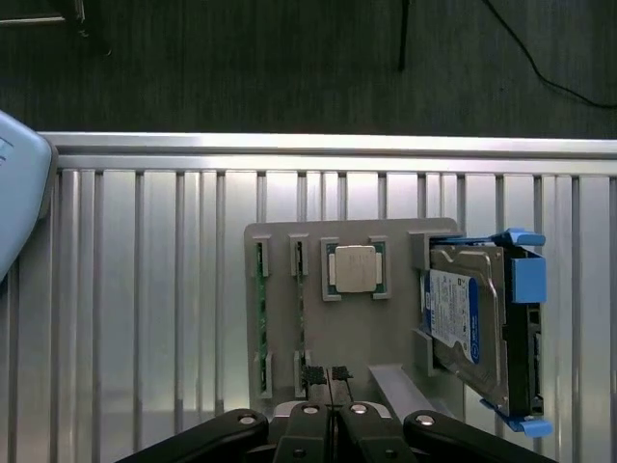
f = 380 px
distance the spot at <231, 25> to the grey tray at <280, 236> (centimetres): 113.2
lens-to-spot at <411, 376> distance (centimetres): 36.9
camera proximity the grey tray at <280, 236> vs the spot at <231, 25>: grey tray at <280, 236>
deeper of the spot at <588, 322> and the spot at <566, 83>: spot at <566, 83>
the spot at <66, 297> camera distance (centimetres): 36.5
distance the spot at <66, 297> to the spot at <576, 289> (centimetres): 51.1
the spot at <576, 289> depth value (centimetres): 38.4
